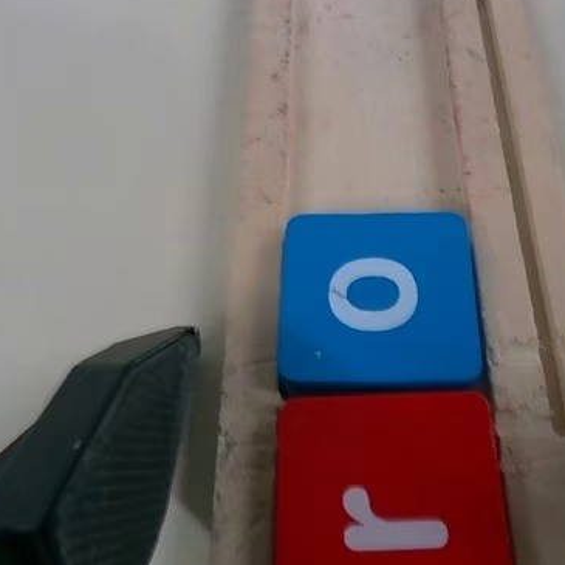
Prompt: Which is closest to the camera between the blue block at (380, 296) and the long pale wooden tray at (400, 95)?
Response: the blue block

